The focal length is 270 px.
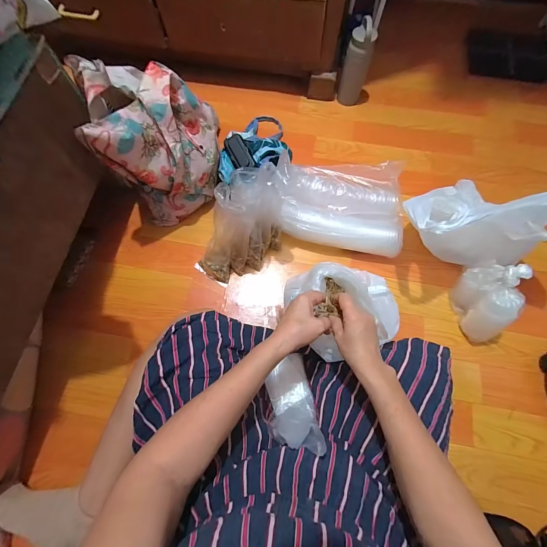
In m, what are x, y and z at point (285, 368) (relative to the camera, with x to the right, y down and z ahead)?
(0.023, 0.184, 0.526)

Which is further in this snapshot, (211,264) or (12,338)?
(211,264)

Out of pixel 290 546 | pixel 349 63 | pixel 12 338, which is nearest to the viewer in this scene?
pixel 290 546

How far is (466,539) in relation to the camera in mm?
277

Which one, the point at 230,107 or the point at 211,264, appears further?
the point at 230,107

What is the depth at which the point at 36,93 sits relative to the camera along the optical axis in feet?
1.253

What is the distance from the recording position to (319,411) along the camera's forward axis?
1.507 feet

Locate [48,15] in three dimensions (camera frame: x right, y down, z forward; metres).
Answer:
(-0.347, -0.398, 0.416)

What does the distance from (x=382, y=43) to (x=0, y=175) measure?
1.169m

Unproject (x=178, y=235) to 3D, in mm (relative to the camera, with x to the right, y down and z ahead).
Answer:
(-240, -95, 678)

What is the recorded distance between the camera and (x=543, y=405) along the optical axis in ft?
1.781

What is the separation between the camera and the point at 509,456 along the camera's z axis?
51.0 cm

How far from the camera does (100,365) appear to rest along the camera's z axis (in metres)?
0.581

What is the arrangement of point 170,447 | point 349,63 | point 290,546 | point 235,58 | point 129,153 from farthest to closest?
point 235,58
point 349,63
point 129,153
point 170,447
point 290,546

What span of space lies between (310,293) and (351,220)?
0.832 feet

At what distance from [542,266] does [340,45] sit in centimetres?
82.0

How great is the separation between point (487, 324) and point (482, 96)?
76.8cm

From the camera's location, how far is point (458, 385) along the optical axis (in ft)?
1.843

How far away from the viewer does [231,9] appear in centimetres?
65.2

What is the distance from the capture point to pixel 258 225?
1.836 ft

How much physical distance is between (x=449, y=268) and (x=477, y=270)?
10.8cm

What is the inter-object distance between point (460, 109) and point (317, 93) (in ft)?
1.507

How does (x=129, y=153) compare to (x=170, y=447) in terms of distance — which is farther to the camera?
(x=129, y=153)
